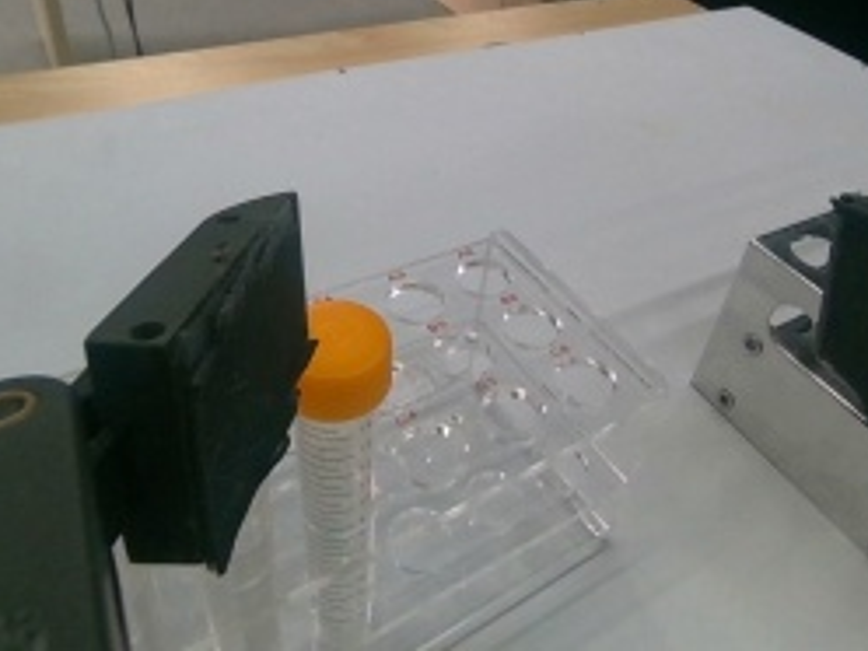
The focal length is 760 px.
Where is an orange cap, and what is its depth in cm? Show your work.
Location: (348, 372)
Edges: (344, 302), (344, 418)
Size in the image = 418 - 302 = 116 px
Physical size ≈ 2.1 cm
Depth = focal length * physical size / size in the image = 760 * 2.1 / 116 = 13.8 cm
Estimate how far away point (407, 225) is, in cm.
36.4
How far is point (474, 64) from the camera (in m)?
0.515
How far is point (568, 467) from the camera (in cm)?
19.4
